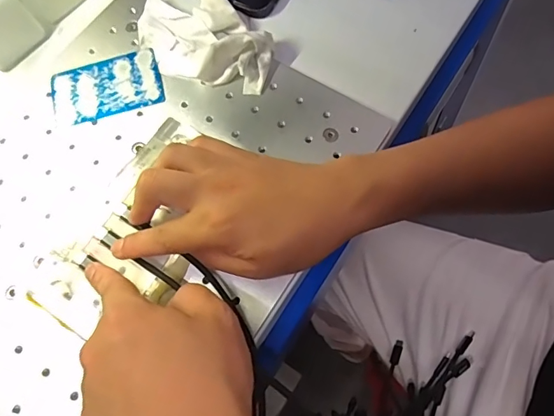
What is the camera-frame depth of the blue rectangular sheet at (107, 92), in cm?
36.6
